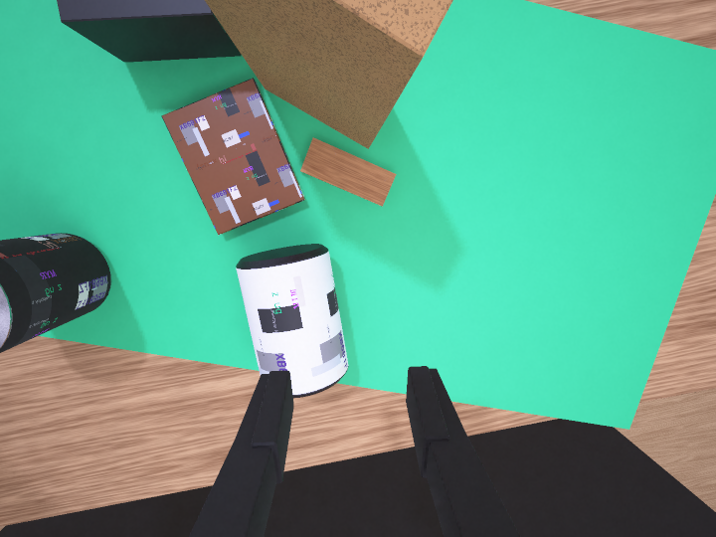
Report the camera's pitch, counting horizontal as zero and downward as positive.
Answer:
79°
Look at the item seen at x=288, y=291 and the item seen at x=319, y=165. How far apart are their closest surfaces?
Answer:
2in
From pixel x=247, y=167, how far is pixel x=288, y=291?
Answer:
5in
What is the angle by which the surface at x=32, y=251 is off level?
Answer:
90°
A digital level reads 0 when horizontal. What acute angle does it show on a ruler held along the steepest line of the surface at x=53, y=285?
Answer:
90°
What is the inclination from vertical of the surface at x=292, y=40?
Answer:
0°
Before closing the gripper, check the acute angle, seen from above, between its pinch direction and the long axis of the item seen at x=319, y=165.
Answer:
24°
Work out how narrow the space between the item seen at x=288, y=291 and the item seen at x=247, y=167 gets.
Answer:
1in
